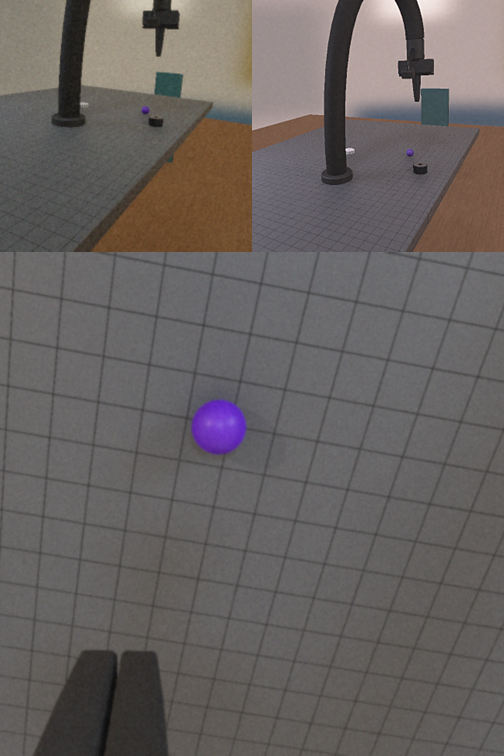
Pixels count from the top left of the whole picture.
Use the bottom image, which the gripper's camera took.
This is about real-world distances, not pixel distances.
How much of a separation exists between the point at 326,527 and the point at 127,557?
0.112 metres

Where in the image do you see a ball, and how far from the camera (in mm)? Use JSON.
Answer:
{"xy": [219, 426], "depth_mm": 247}

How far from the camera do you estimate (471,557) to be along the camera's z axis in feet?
1.038

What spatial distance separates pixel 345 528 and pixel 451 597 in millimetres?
78

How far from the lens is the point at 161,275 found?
0.802 ft

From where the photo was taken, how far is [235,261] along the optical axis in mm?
246

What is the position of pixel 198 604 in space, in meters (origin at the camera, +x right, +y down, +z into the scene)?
(-0.032, 0.059, 0.312)

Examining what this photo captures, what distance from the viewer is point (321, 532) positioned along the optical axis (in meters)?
0.302

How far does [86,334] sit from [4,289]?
0.139 ft

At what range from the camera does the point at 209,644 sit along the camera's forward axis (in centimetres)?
32.3

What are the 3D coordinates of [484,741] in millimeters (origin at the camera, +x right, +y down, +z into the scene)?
(150, 155, 370)

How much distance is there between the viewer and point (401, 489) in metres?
0.297

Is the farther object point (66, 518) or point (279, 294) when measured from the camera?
point (66, 518)

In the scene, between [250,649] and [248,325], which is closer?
[248,325]

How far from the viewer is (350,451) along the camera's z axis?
286 mm

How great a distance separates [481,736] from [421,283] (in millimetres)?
284

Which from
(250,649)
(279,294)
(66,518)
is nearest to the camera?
(279,294)

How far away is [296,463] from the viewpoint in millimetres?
285
